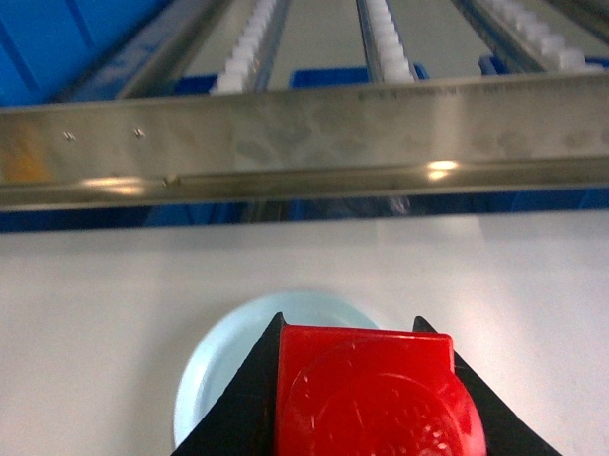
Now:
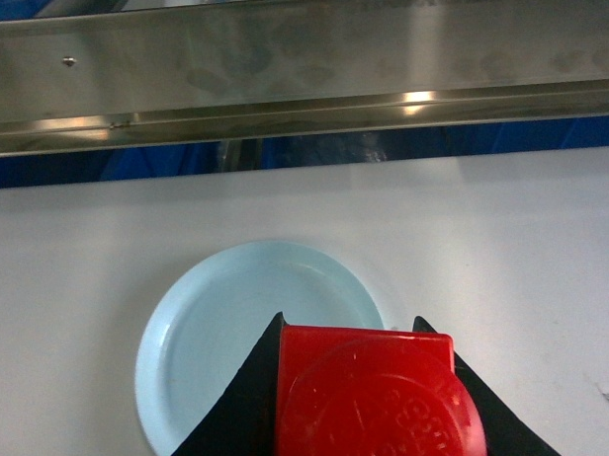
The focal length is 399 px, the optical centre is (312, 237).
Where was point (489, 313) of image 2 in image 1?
[508, 369]
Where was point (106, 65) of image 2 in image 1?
[168, 137]
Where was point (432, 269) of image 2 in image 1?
[452, 324]
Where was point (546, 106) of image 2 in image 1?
[560, 176]
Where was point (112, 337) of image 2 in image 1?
[153, 374]
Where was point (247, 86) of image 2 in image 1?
[288, 155]
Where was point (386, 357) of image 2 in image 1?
on the gripper
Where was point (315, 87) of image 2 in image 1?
[348, 157]
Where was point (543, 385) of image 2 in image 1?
[561, 445]
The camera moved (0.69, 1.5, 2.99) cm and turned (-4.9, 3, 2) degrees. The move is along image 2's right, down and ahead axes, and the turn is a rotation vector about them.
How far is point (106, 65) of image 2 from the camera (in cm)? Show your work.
Match in image 1: (168, 137)
Lens distortion: small
Without the rotation = (168, 137) rotated by (4.9, -3, -2) degrees = (136, 103)
Disparity in y = 103 - 65 = 38 px
Pixels from centre = 103 - 237 = -134 px
Depth = (focal length * move down - pixels from centre * move ahead) / disparity = (399 * 1.5 - (-134) * 2.99) / 38 = (598.5 - (-400.66)) / 38 = 999.16 / 38 = 26.3 cm
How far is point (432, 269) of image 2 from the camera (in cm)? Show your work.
Match in image 1: (452, 324)
Lens distortion: small
Without the rotation = (452, 324) rotated by (4.9, -3, -2) degrees = (429, 283)
Disparity in y = 283 - 269 = 14 px
Pixels from centre = 283 - 237 = 46 px
Depth = (focal length * move down - pixels from centre * move ahead) / disparity = (399 * 1.5 - 46 * 2.99) / 14 = (598.5 - 137.54) / 14 = 460.96 / 14 = 32.9 cm
